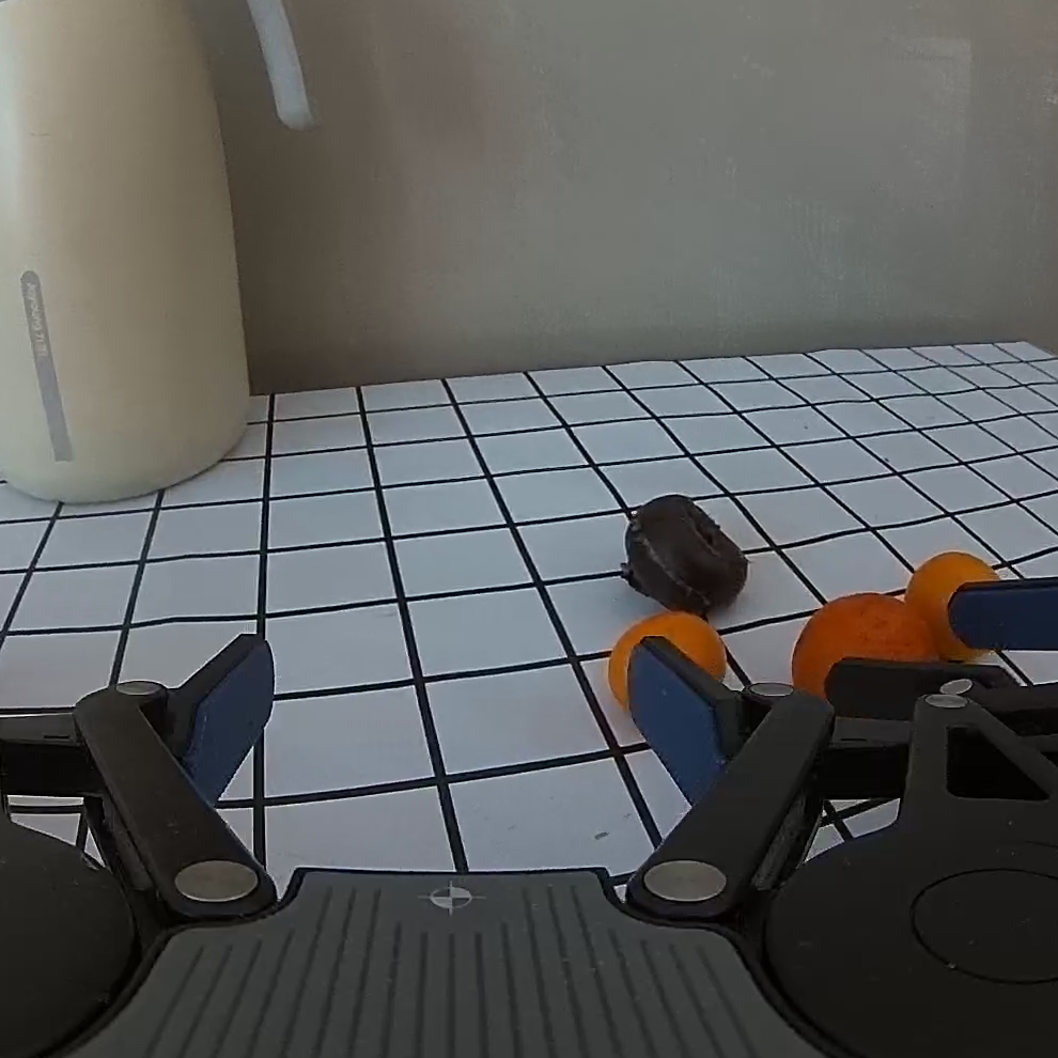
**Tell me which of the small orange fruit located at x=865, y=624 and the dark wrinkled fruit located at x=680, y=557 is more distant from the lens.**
The more distant is the dark wrinkled fruit.

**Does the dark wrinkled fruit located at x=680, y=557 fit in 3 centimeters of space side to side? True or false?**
false

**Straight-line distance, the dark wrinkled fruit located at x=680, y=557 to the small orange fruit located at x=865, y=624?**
The distance is about 0.065 meters.

